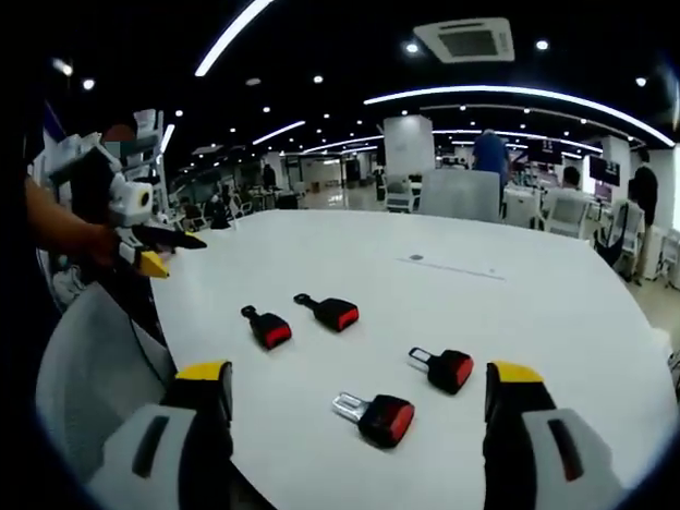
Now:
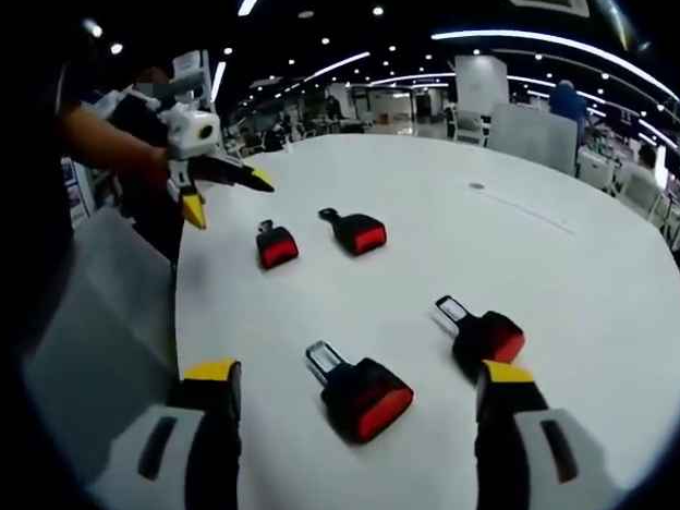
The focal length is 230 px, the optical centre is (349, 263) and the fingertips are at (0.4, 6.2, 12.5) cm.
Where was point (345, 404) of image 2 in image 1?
[375, 424]
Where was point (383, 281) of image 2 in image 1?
[365, 347]
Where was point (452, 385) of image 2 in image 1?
[436, 400]
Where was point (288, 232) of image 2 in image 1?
[279, 318]
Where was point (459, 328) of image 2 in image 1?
[428, 366]
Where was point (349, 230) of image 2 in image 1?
[328, 312]
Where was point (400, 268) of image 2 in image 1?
[374, 335]
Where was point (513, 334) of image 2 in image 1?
[465, 360]
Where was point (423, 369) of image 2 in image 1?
[413, 396]
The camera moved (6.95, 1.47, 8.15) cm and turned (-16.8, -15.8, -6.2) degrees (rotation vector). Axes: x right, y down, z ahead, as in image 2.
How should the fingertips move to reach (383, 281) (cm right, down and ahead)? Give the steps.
Same point in image 1: (365, 347)
Lens distortion: small
Without the rotation = (365, 347) rotated by (16.8, 15.8, 6.2) degrees = (423, 283)
Parallax in x = 423 - 383 = 40 px
Pixels from centre = 423 - 349 = 74 px
Depth = (focal length * move right - pixels from centre * move ahead) / parallax = (230 * 6.95 - 74 * 8.15) / 40 = (1598.5 - 603.1) / 40 = 995.4 / 40 = 24.9 cm
Right of the camera = (x - centre x) * depth / focal length = (383 - 349) * 24.9 / 230 = 3.7 cm
Down from the camera = (y - centre y) * depth / focal length = (281 - 263) * 24.9 / 230 = 1.9 cm
Offset = (right, down, depth) - fingertips = (3.7, 1.9, 24.9) - (0.4, 6.2, 12.5) = (3.3, -4.3, 12.4) cm
Would the fingertips close on that exact spot? no
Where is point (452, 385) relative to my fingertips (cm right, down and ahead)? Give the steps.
Same point in image 1: (436, 400)
Lens distortion: too large to triangulate
Depth by eye ≈ 14.4 cm
Right of the camera ≈ 7.9 cm
Down from the camera ≈ 9.2 cm
Offset = (right, down, depth) - fingertips = (7.9, 9.2, 14.4) - (0.4, 6.2, 12.5) = (7.5, 3.0, 1.9) cm
Would the fingertips close on that exact spot? no
